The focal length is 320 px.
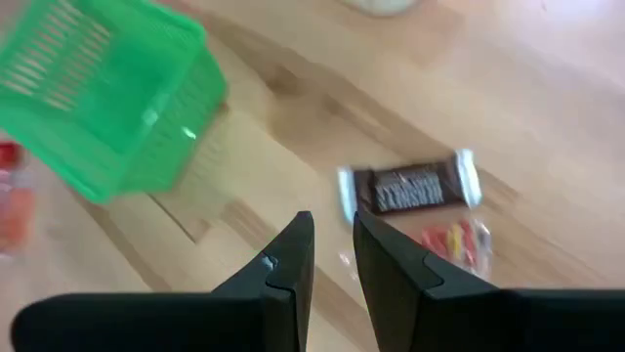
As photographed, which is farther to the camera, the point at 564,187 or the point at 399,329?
the point at 564,187

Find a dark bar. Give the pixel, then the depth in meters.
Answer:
[415,188], 0.176 meters

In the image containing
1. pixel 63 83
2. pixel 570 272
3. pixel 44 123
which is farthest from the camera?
pixel 63 83

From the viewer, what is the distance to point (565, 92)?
0.17 m

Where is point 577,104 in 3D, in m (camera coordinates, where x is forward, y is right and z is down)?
(0.167, 0.141, -0.037)

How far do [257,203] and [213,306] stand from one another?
17.1 cm

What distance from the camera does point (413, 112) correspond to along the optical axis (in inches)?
7.46

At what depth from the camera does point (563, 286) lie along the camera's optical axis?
0.15 meters

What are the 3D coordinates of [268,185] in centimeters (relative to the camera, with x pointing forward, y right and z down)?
(20.5, -2.8, 0.7)

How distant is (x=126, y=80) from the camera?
0.835 ft

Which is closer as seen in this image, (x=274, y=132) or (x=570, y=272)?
(x=570, y=272)

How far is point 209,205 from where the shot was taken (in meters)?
0.21

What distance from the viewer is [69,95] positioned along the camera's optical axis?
25.4 cm

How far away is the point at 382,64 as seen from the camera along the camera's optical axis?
0.20 m

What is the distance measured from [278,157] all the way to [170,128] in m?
0.07

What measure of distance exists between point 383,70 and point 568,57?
0.10 m

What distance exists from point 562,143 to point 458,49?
77 millimetres

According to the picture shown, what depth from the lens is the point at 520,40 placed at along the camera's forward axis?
18.1cm
